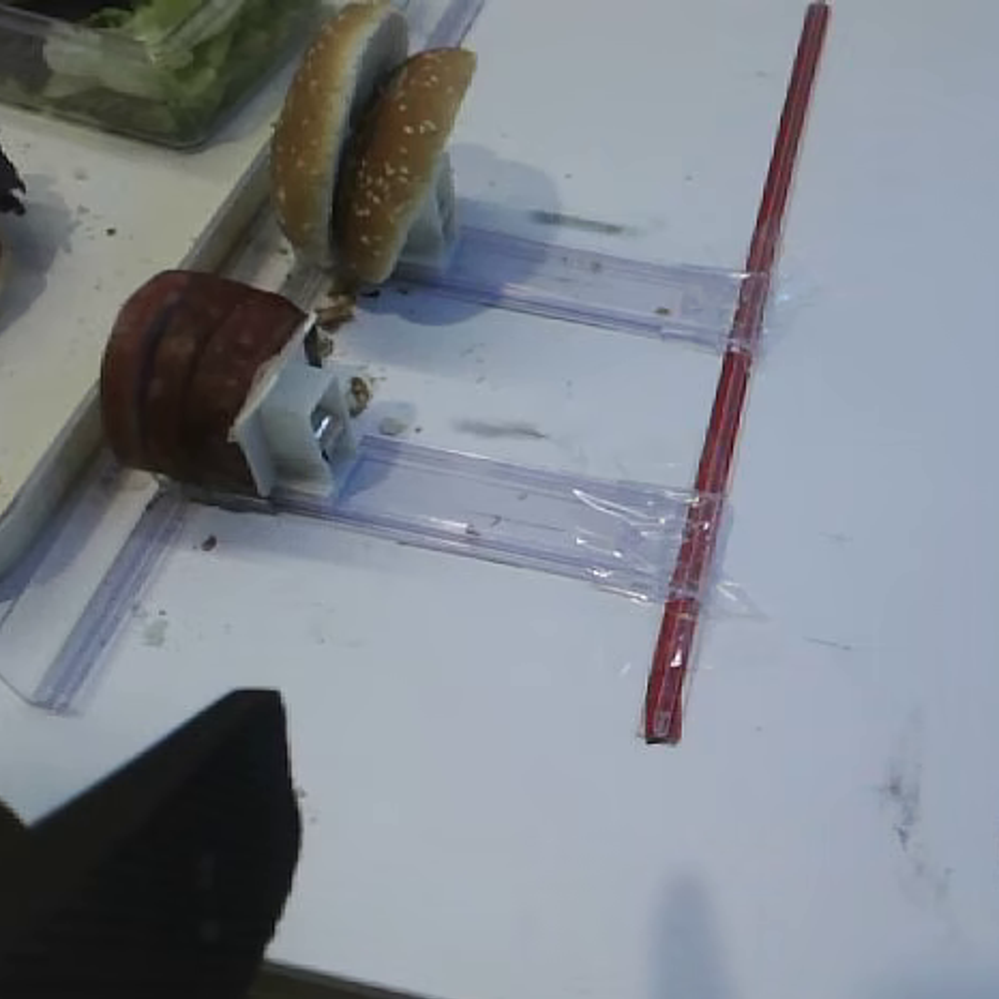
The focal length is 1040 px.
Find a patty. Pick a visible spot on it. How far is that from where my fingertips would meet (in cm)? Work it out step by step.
Where the fingertips would meet: pixel (651, 772), depth ~ 11.9 cm
Patty: pixel (189, 376), depth ~ 29.5 cm
Forward = object depth - fingertip depth = 29.5 - 11.9 = 17.6 cm
Right of the fingertips ~ -13.0 cm
Down from the fingertips ~ -6.3 cm
Distance = sqrt(forward**2 + right**2 + down**2) = sqrt(17.6**2 + (-13.0)**2 + (-6.3)**2) = 22.8 cm
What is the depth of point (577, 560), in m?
0.332
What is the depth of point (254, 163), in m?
0.398
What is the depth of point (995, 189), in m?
0.451
